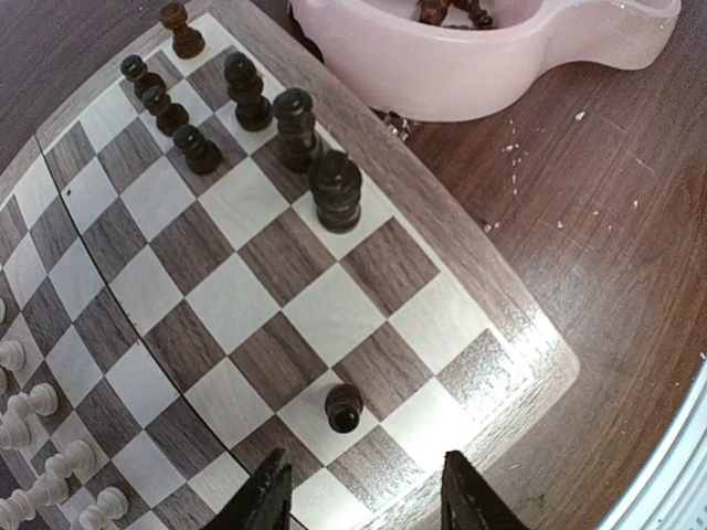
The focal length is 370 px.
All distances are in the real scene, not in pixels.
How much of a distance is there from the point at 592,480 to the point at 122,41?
41.1 cm

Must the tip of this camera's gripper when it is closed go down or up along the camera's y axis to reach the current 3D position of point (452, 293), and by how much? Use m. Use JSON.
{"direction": "up", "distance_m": 0.046}

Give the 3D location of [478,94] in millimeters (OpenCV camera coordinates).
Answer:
(57, -90, 164)

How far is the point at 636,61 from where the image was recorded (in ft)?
0.611

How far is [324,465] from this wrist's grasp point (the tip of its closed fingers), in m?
0.057

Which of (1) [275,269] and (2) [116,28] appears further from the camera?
(2) [116,28]

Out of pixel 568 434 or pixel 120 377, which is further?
pixel 568 434

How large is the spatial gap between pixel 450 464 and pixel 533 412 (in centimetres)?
8.4

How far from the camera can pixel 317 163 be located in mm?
104

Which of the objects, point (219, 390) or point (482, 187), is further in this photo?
point (482, 187)

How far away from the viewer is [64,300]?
0.462ft

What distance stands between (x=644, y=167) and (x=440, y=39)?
16.3cm

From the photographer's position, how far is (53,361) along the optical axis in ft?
0.452

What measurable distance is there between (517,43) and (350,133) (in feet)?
0.296

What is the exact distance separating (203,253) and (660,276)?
25.5 centimetres

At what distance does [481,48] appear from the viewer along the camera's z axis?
0.137 meters

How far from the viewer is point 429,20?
6.81 inches

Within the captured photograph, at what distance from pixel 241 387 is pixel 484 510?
10.9 centimetres

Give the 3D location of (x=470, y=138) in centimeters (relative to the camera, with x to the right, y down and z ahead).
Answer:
(5.7, -7.3, 18.3)

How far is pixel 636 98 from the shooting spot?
0.636ft

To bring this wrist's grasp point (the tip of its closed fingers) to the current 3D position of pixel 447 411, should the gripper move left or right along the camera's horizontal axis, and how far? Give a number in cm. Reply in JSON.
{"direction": "right", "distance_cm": 3.4}

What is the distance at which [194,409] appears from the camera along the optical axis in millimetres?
140

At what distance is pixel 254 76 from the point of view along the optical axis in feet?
0.401

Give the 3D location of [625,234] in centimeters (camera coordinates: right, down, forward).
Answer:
(15.6, -2.4, 18.3)

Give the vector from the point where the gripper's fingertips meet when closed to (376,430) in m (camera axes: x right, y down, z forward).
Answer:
(0.004, 0.010, 0.050)
